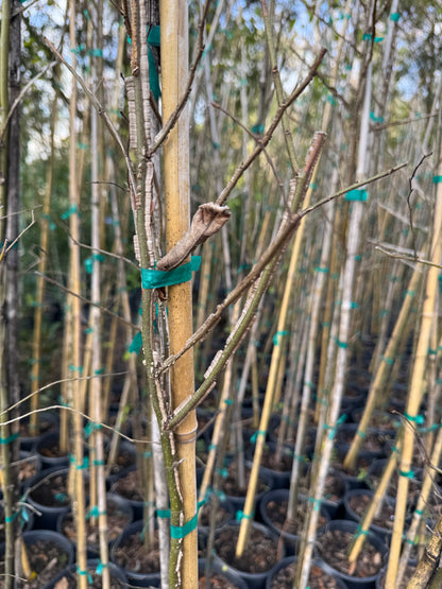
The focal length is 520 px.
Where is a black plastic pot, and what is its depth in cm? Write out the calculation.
Pixel: (90, 568)
Edge pixels: (48, 585), (123, 572)
Size in the image = √((123 - 48)² + (585 - 572)²) = 76 px
True size ≈ 21.6 cm
Depth = focal length · true size / size in the image = 520 · 21.6 / 76 = 147.8 cm
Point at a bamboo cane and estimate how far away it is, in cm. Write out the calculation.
Pixel: (39, 280)
Edge pixels: (33, 433), (55, 96)
Size in the image = √((55 - 33)² + (433 - 96)²) = 338 px
True size ≈ 128.6 cm
Depth = focal length · true size / size in the image = 520 · 128.6 / 338 = 197.8 cm
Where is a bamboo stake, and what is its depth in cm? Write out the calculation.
Pixel: (78, 318)
Edge pixels: (73, 0), (82, 586)
Size in the image = √((82 - 73)² + (586 - 0)²) = 586 px
True size ≈ 139.4 cm
Depth = focal length · true size / size in the image = 520 · 139.4 / 586 = 123.7 cm
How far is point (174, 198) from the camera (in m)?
0.665
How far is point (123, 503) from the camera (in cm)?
174.4
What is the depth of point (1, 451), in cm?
97.7
